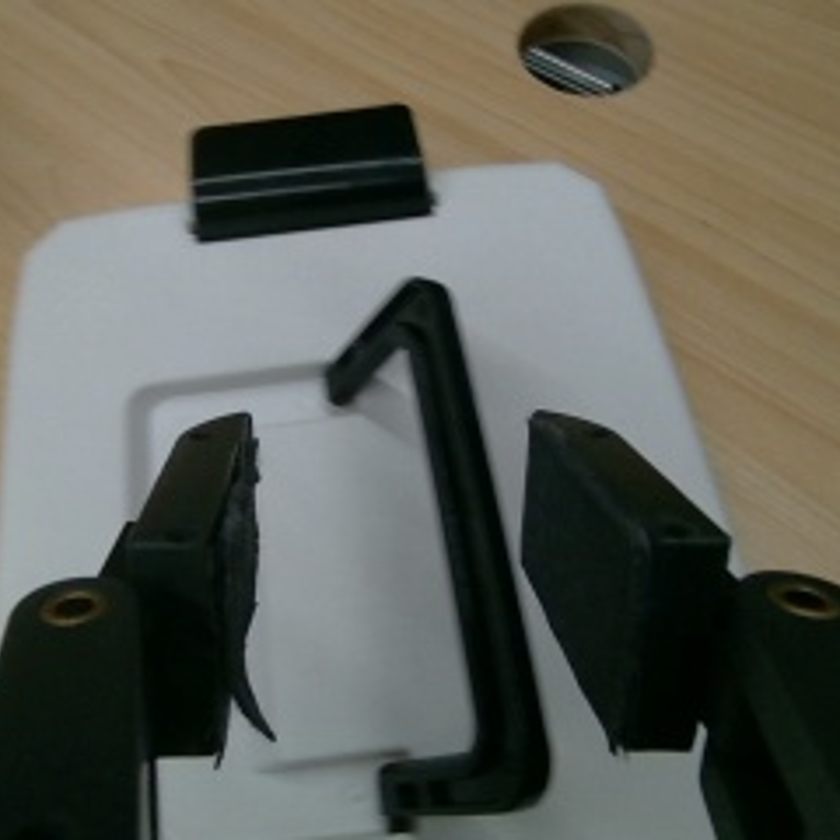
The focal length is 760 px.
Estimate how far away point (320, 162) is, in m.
0.215
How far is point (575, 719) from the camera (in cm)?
16.9
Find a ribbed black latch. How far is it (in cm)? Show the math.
Location: (309, 169)
Opposite edges: (191, 187), (420, 159)
Size in the image = √((420 - 191)² + (187 - 159)²) = 231 px
Real size ≈ 6.5 cm
Distance = focal length · real size / size in the image = 760 · 6.5 / 231 = 21.4 cm
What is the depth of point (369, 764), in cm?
16.8
